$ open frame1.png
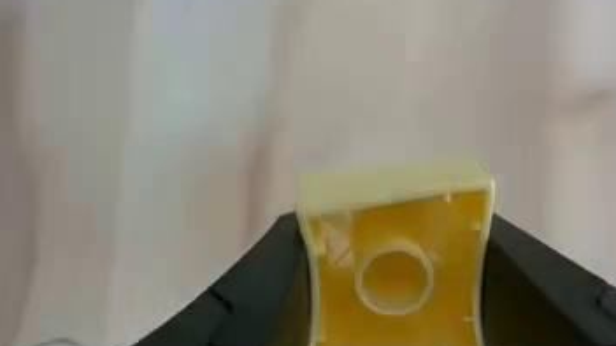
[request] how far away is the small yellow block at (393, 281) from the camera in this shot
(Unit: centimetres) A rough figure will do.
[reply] Roughly 9 cm
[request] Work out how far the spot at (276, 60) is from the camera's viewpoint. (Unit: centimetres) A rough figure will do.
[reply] Roughly 17 cm
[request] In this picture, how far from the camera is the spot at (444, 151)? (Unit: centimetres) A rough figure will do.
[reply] Roughly 17 cm
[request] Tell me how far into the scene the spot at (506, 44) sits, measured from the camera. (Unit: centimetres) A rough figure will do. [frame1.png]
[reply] Roughly 17 cm
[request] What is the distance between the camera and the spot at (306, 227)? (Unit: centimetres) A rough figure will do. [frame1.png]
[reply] Roughly 9 cm
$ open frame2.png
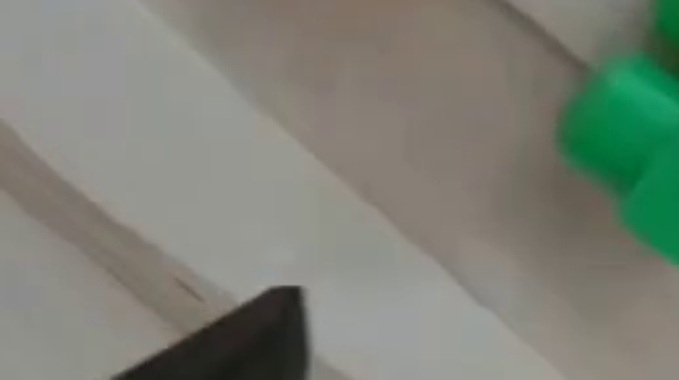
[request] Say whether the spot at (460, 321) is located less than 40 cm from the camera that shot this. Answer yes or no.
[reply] Yes
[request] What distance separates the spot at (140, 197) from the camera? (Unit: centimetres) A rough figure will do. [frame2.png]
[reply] Roughly 21 cm
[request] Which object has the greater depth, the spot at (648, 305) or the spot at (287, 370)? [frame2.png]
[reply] The spot at (648, 305)
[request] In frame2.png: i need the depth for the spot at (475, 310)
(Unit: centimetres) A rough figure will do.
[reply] Roughly 19 cm
